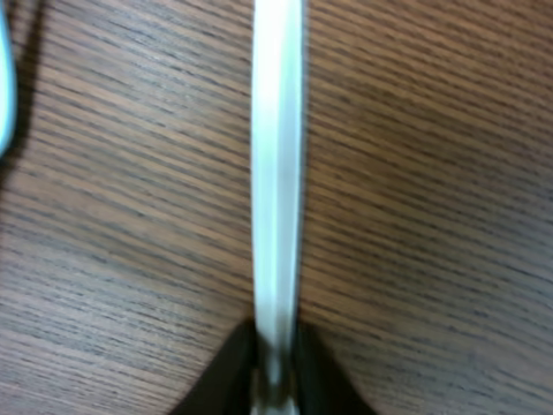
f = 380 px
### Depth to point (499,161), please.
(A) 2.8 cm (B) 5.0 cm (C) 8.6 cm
C

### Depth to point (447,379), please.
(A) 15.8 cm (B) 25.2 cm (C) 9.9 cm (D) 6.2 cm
C

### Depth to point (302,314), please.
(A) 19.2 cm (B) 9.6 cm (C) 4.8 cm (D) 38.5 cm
B

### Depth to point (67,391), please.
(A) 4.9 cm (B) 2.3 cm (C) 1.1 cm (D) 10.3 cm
D

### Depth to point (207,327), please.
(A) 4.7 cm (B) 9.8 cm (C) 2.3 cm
B

